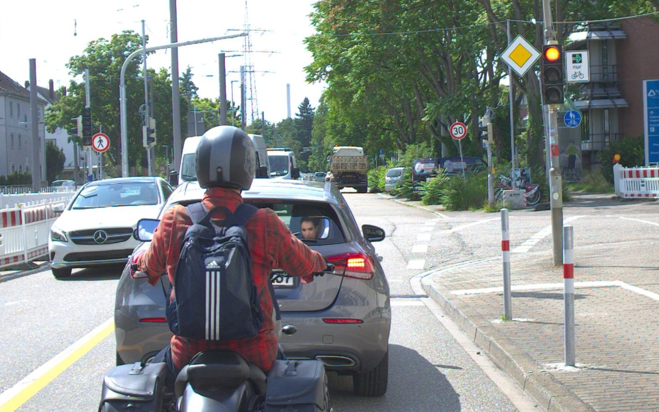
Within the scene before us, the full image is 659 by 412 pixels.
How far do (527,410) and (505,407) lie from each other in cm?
20

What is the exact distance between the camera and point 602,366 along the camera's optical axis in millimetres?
10292

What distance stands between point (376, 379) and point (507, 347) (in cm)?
252

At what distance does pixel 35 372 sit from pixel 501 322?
4509mm

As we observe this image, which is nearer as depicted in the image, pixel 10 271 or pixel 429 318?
pixel 429 318

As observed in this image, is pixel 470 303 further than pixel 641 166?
No

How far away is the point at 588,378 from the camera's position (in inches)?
386

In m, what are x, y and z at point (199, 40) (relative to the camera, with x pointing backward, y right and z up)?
(-45.46, -4.04, 5.09)

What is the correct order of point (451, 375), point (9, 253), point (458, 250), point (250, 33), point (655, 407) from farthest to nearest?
point (250, 33)
point (458, 250)
point (9, 253)
point (451, 375)
point (655, 407)

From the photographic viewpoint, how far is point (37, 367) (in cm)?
1137

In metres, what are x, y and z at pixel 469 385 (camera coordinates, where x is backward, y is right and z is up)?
(-10.27, 0.98, -1.25)

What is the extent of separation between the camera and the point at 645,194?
153 feet

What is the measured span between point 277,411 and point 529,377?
5.45m

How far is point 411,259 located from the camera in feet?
77.9

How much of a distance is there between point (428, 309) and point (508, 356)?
4.71 meters

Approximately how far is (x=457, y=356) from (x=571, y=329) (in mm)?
1259

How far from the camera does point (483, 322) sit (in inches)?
531

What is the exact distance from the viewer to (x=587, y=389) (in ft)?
30.6

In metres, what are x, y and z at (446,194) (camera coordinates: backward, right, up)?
(-60.60, 4.84, 0.47)

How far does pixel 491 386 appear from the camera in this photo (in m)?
10.4

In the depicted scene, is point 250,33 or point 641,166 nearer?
point 250,33

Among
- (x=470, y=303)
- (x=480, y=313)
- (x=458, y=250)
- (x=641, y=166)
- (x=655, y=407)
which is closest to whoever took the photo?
(x=655, y=407)

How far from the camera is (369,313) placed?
9.12 meters
